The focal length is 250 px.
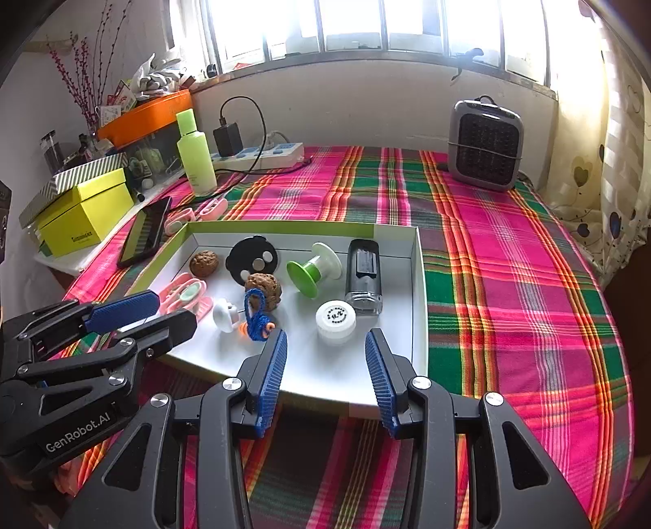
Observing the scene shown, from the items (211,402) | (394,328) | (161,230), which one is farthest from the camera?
(161,230)

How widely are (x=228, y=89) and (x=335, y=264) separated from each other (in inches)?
23.80

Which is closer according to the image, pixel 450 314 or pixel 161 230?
pixel 450 314

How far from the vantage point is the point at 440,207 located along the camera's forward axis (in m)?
0.280

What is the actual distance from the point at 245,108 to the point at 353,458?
69.6cm

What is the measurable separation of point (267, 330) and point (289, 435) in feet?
0.238

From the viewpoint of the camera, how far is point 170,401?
0.064m

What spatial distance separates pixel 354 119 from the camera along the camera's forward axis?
1.620ft

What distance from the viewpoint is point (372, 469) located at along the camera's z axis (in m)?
0.107

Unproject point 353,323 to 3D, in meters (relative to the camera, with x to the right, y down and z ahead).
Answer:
(0.019, 0.033, 0.159)

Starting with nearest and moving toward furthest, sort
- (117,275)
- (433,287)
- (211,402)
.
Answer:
(211,402), (433,287), (117,275)

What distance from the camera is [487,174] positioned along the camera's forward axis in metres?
0.291

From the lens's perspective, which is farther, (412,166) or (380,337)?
(412,166)

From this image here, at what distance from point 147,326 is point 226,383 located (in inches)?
2.34

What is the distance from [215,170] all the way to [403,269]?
42.1 centimetres

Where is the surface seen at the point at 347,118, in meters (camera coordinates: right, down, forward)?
(0.055, -0.355, 0.496)

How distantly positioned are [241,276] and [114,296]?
0.635ft

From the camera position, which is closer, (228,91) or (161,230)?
(161,230)

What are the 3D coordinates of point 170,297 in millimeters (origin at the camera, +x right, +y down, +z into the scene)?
(-134, 21, 190)

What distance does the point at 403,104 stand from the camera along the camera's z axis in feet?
1.444

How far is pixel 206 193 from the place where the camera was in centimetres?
38.1

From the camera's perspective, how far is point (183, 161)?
0.336m

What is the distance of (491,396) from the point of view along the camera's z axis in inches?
2.52
